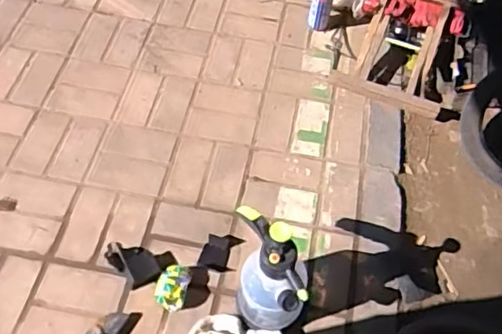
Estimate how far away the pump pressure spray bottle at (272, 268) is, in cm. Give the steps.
Edge pixels: (252, 208), (253, 329)
True size ≈ 24.7 cm
Apparent size = √((253 − 252)² + (329 − 208)²) = 121 px
Focal length ≈ 550 px
Distance from the camera = focal length × true size ÷ apparent size = 550 × 24.7 ÷ 121 = 112.3 cm
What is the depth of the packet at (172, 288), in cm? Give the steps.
Edge pixels: (178, 264), (165, 309)
True size ≈ 10.5 cm
Apparent size = √((178 − 165)² + (309 − 264)²) = 47 px
Distance from the camera = focal length × true size ÷ apparent size = 550 × 10.5 ÷ 47 = 122.9 cm
